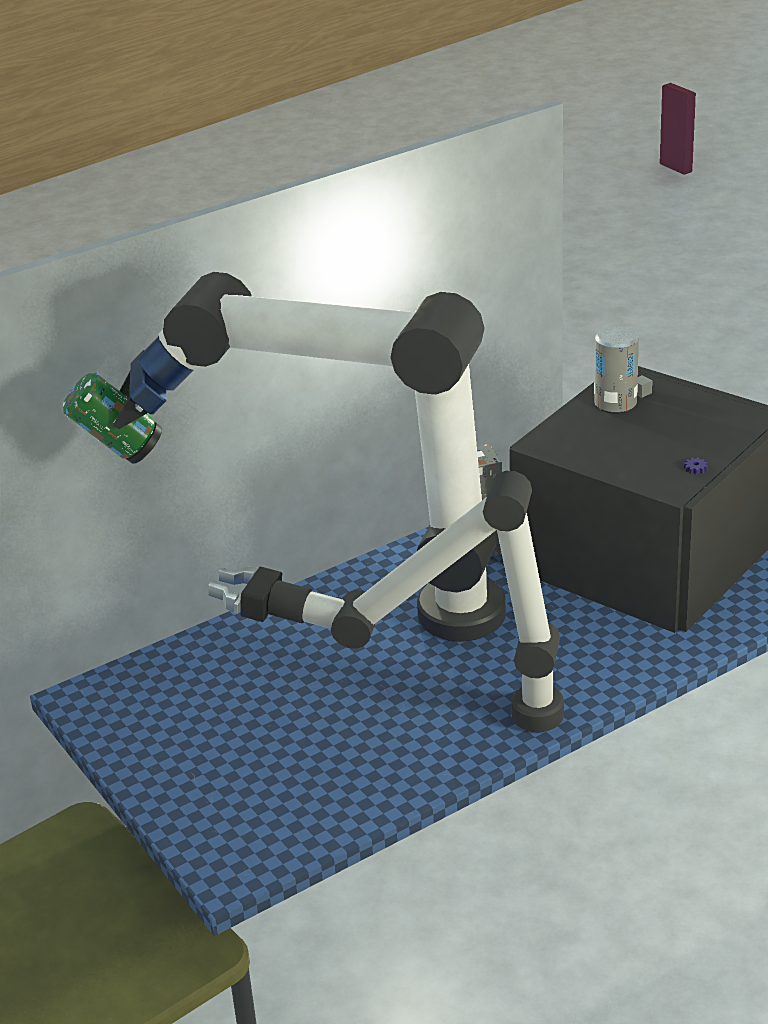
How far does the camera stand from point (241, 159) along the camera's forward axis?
597.1 centimetres

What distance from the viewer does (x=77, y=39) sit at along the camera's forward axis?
18.959 ft

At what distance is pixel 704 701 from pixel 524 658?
119.4 cm

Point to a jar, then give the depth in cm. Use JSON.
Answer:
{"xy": [101, 416], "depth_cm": 266.4}

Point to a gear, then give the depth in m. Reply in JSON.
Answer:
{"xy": [695, 466], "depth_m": 2.596}

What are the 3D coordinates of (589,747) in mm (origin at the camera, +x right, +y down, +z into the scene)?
(396, 454, 3410)

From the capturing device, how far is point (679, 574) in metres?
2.591

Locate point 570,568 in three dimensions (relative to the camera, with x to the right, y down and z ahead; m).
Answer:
(0.287, 0.087, 2.719)

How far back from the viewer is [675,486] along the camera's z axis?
2.570m

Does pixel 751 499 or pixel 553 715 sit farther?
pixel 751 499

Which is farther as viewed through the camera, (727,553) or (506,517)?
(727,553)

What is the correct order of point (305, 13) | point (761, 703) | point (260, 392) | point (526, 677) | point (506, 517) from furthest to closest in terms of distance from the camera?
point (305, 13) > point (761, 703) > point (260, 392) > point (526, 677) > point (506, 517)

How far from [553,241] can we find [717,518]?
851mm

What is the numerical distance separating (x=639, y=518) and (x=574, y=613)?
0.205m

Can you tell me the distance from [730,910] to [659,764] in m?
0.385

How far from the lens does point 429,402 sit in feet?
8.094

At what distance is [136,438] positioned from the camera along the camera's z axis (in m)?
2.689

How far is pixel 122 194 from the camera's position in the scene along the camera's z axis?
18.957ft

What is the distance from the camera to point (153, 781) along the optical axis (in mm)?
2434
